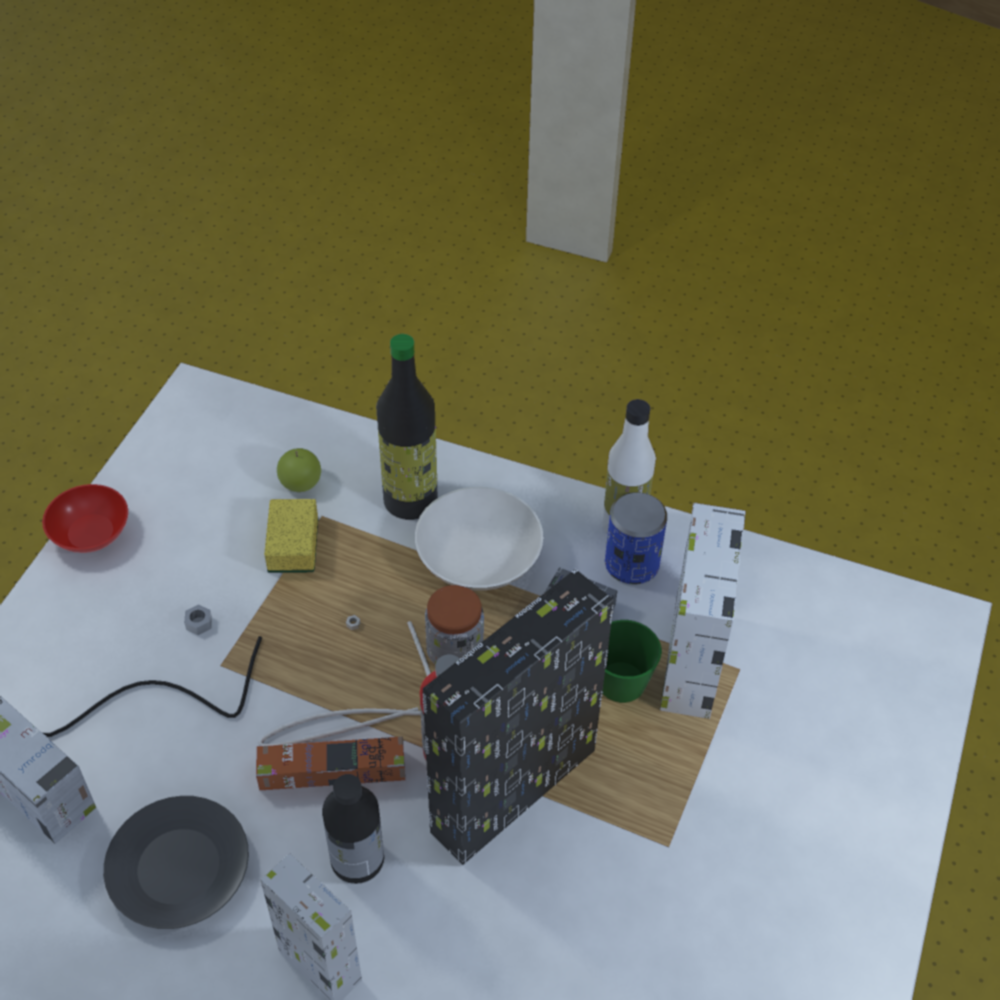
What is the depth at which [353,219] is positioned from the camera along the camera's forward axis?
3.331 m

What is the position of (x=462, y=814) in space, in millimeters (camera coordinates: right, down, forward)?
(-40, 340, 1556)

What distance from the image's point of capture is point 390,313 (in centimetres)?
313.1

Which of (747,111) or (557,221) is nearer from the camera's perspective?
(557,221)

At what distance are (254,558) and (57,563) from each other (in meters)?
0.261

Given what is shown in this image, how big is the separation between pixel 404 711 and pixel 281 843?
0.220 metres

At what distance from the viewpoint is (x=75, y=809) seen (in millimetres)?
1659

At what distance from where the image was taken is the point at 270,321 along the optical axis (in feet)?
10.204

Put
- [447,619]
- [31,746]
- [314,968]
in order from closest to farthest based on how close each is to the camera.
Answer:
[314,968] < [31,746] < [447,619]

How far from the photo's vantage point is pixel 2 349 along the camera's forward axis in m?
3.045

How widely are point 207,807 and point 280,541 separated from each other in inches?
14.87

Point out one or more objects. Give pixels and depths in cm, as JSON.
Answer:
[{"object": "box", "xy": [703, 610], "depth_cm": 162.4}]

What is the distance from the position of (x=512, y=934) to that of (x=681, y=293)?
188.0 centimetres

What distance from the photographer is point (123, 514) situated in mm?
1947

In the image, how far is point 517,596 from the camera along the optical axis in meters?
1.896

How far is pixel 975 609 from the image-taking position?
1894mm

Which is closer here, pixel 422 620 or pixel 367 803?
pixel 367 803

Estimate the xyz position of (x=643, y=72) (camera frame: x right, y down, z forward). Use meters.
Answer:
(0.370, -1.104, 3.721)
